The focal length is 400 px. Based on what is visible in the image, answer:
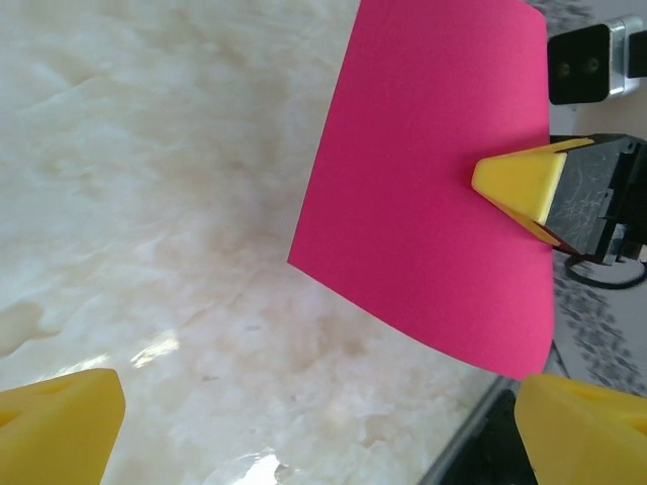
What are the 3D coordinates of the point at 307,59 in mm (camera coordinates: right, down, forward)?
(-12, -234, 497)

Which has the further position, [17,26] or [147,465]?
[17,26]

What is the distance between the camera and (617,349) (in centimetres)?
65.2

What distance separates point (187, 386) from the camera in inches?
11.22

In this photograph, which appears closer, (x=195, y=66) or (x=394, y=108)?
(x=394, y=108)

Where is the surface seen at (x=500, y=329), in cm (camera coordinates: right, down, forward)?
(9.7, 4.4, 20.8)

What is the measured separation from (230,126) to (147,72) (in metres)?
0.08

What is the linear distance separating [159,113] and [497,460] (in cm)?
51.4

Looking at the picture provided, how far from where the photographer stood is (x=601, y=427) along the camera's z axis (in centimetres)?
6.7

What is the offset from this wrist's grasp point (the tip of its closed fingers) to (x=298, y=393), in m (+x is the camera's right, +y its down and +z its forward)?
(-0.017, 0.093, 0.248)

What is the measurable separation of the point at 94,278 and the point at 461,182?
238 mm

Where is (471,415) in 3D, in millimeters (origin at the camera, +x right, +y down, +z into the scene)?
(191, 210, 489)

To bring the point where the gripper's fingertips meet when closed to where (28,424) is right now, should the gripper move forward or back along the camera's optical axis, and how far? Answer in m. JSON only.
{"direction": "back", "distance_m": 0.028}

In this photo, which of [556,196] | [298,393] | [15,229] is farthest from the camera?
[298,393]

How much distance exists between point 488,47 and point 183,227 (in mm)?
244

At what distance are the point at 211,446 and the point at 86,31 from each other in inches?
13.23

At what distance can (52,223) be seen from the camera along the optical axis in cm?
26.0

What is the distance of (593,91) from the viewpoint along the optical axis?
0.681ft

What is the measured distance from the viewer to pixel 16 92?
0.27m

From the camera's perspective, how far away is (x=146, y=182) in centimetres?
31.0

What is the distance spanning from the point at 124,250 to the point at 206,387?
4.60 inches

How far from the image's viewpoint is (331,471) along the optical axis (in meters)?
0.34

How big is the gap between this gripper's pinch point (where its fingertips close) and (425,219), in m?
0.13

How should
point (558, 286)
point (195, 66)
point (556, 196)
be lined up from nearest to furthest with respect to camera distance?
1. point (556, 196)
2. point (195, 66)
3. point (558, 286)

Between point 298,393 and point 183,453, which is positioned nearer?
point 183,453

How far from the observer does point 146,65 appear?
0.34m

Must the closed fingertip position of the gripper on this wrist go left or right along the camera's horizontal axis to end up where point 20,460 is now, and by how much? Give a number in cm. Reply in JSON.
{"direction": "left", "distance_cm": 4.8}
